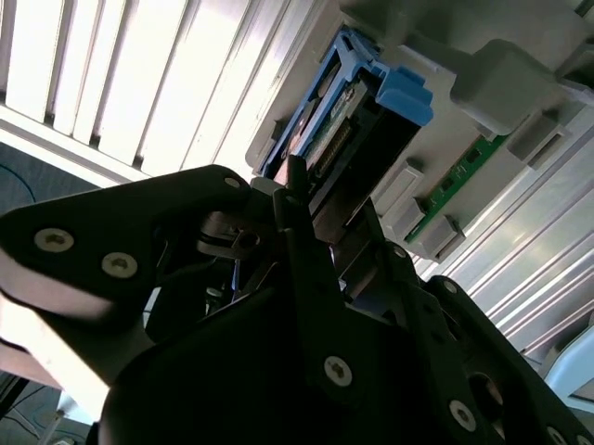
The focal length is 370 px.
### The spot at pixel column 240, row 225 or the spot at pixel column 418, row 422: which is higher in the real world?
The spot at pixel column 418, row 422.

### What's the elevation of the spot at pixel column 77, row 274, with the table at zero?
25.2 cm.

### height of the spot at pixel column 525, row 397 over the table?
24.4 cm.

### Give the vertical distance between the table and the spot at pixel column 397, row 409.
25.7 cm.

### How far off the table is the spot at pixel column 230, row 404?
26.5 cm.

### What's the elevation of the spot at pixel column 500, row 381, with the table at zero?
23.7 cm.

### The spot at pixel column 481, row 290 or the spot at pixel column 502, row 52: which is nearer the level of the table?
The spot at pixel column 481, row 290.

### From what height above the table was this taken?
29.9 cm.

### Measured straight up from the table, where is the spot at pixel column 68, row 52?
0.0 cm.

